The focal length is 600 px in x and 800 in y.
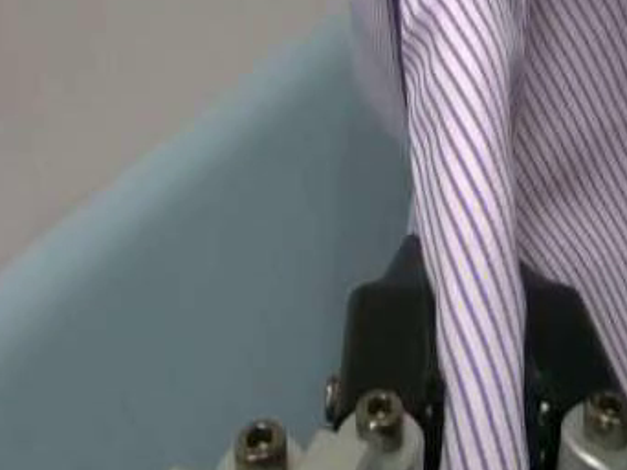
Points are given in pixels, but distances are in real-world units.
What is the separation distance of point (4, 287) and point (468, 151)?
547 mm

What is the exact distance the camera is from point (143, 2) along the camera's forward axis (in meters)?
0.71

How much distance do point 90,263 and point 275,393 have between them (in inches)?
8.84

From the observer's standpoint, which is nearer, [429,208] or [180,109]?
[429,208]

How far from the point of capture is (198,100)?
735mm

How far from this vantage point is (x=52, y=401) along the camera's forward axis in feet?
1.84

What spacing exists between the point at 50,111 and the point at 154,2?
15.8 cm

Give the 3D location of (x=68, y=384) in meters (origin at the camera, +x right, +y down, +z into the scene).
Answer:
(-0.221, 0.104, 0.572)

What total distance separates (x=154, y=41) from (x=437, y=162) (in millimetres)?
631

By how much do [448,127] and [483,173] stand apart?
0.48 inches

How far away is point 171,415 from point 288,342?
0.469 ft

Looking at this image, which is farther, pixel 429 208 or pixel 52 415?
pixel 52 415

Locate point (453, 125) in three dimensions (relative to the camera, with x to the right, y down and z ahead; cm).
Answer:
(3.1, -1.8, 13.0)

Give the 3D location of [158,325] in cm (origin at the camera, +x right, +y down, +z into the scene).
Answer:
(-15.4, 7.0, 62.8)

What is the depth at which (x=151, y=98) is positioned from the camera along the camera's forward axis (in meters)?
0.70

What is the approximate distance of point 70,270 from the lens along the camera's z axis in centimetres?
60.9

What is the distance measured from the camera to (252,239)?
66.3cm

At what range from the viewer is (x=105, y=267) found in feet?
2.02

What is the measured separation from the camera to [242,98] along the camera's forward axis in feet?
2.42

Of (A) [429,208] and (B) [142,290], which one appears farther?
(B) [142,290]

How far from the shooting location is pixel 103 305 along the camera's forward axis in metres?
0.60
